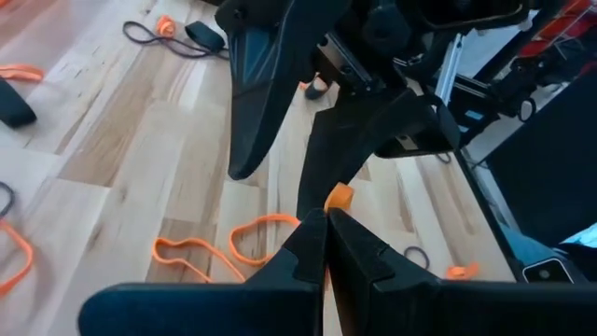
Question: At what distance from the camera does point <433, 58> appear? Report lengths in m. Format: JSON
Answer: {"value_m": 0.584}

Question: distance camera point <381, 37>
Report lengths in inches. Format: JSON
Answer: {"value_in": 5.6}

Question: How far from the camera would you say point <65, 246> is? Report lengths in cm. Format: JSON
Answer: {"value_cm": 20.5}

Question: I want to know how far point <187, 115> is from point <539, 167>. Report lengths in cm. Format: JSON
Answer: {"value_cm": 220.3}

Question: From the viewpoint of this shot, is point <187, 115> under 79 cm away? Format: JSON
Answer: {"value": true}

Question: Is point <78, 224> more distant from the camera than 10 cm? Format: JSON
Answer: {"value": true}

